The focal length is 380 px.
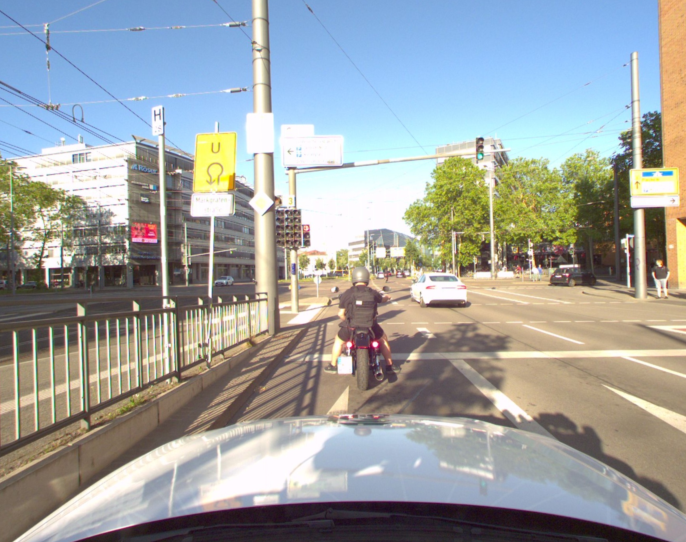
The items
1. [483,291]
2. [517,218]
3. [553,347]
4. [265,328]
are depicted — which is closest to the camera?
[553,347]

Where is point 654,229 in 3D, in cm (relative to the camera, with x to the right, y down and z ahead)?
(2761, -362, 3294)

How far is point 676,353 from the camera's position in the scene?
21.3ft

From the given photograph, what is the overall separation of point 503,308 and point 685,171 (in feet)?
47.3

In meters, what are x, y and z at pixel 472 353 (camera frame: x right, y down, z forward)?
(2.37, 1.47, 6.87)

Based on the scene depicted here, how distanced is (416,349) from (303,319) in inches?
206

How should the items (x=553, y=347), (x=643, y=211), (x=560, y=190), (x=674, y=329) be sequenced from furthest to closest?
(x=560, y=190), (x=643, y=211), (x=674, y=329), (x=553, y=347)

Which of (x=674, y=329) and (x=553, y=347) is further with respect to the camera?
(x=674, y=329)

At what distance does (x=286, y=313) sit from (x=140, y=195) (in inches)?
2507

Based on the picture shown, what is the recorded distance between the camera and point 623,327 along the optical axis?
9.64m

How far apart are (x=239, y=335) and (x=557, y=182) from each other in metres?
67.3

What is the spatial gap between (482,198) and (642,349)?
56378mm

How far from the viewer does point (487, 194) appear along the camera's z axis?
59203 millimetres

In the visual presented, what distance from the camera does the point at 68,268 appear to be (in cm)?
7255

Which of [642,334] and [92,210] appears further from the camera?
[92,210]

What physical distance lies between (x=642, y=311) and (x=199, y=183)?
14.8m

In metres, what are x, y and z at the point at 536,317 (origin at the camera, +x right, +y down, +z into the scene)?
(6.13, 1.45, 11.86)

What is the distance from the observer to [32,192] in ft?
176

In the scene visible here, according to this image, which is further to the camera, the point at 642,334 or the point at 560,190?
the point at 560,190

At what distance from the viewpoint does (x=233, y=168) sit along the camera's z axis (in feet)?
18.1

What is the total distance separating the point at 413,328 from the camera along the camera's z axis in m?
9.94

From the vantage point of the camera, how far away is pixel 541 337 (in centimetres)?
847

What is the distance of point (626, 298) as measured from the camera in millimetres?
17908
